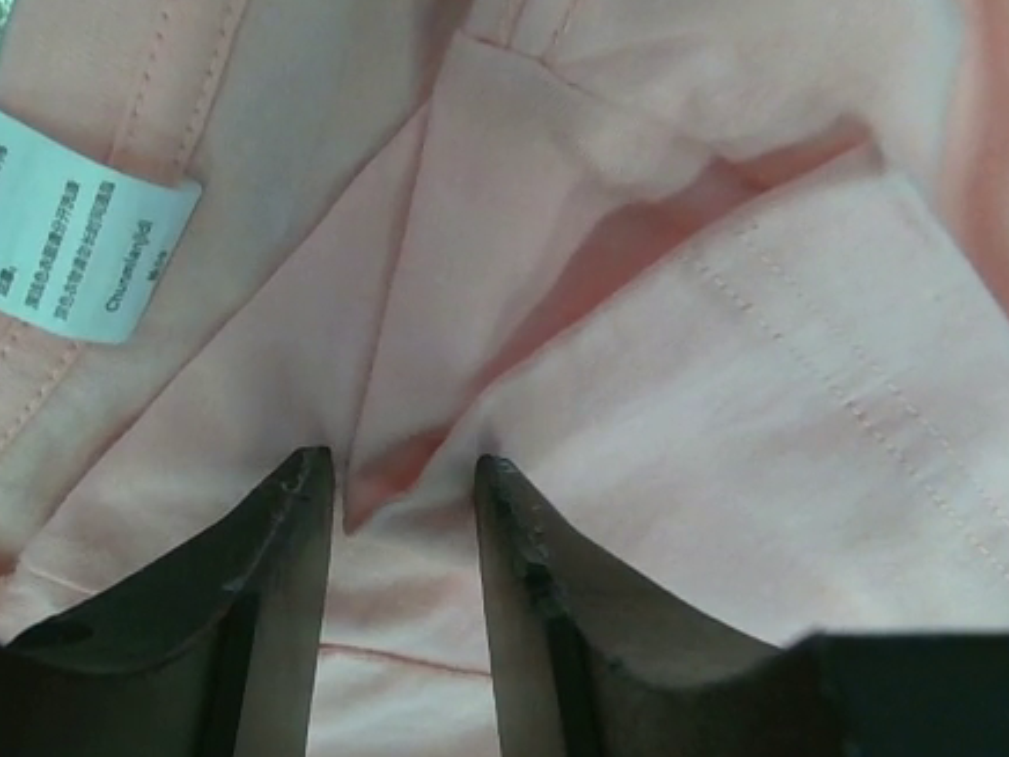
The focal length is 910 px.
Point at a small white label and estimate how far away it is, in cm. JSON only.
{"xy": [52, 237], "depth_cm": 12.1}
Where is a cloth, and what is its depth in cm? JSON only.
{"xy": [674, 156], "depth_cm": 12.9}
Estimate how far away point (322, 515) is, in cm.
14.1
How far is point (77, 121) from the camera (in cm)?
12.0
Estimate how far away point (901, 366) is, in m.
0.14
